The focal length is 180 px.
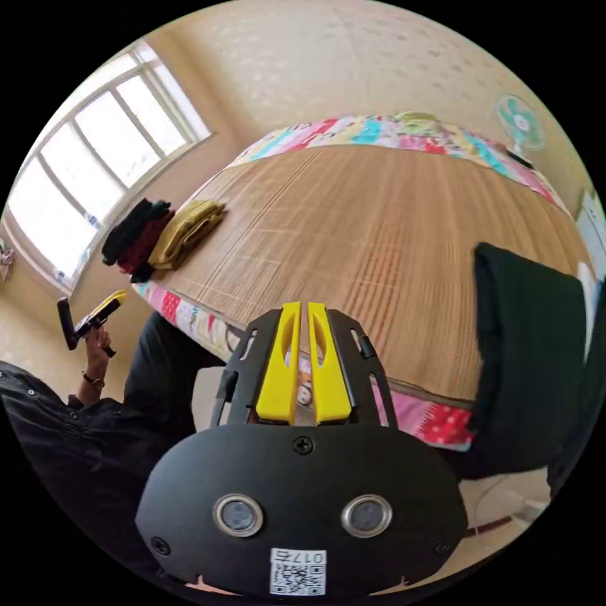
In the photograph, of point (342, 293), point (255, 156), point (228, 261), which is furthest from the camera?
point (255, 156)

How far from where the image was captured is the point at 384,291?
0.813ft

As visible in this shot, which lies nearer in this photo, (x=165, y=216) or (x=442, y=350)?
(x=442, y=350)

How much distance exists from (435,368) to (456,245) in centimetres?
22.5

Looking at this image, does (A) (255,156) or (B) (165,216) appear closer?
(B) (165,216)

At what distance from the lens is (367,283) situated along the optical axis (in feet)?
0.858

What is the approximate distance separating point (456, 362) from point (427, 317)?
74 mm

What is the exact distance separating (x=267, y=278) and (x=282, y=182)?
15.62 inches

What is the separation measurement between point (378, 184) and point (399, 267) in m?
0.271

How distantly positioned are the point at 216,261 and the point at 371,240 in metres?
0.363

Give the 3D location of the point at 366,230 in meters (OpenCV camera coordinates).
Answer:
(0.122, -0.151, 0.305)

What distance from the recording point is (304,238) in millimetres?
342

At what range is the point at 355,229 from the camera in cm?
31.4

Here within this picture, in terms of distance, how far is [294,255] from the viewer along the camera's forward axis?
33.1 centimetres

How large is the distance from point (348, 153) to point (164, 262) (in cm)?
73.0

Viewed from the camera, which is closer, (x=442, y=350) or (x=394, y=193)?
(x=442, y=350)

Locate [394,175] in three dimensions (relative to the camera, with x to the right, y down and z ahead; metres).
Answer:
(0.247, -0.361, 0.358)

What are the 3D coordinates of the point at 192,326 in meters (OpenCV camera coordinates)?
(-0.249, 0.036, 0.354)

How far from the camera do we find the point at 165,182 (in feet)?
2.959

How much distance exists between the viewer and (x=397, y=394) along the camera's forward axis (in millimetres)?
186

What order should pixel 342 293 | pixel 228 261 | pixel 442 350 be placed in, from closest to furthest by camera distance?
pixel 442 350 → pixel 342 293 → pixel 228 261

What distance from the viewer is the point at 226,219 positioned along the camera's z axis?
500 mm

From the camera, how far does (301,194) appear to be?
0.422 meters
